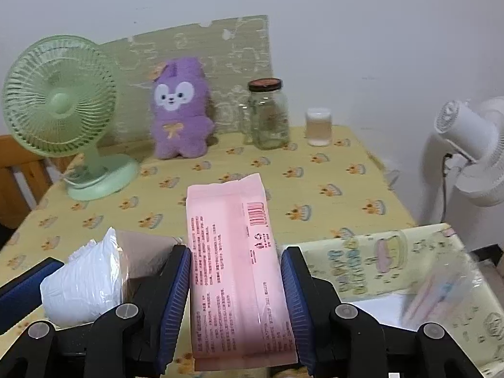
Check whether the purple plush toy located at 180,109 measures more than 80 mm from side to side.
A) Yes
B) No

A

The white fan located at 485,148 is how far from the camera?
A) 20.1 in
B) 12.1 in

A

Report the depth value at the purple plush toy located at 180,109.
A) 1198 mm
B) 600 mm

B

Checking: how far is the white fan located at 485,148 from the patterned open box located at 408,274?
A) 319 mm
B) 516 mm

B

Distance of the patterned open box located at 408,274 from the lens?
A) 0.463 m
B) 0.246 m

B

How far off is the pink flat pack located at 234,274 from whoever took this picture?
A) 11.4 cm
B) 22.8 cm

A

